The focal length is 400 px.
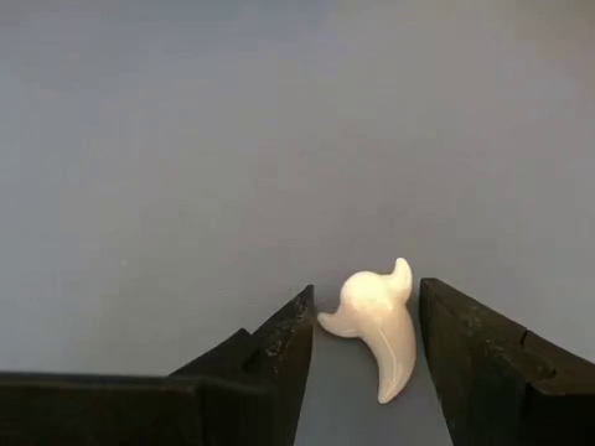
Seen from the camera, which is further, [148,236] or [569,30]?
[569,30]

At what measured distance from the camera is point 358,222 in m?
0.117

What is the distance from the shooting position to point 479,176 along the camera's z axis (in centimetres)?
12.3

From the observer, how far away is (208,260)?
0.113 metres

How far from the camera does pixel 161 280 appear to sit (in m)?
0.111

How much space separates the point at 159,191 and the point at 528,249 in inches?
4.35

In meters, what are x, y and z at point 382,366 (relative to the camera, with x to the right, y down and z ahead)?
(0.022, 0.038, 0.104)

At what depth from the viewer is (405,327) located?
0.346ft

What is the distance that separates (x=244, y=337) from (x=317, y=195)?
0.058 m

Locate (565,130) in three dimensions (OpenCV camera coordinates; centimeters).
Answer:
(9.0, -3.1, 12.9)

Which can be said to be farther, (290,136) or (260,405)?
(290,136)

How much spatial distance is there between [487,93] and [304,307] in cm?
10.0

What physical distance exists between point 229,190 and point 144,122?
3.5 centimetres

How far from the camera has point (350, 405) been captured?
0.102 meters

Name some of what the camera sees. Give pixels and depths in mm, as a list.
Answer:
- small white ghost trinket (376, 325): 104 mm

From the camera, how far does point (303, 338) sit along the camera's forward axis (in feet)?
0.273

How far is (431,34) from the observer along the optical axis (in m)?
0.140
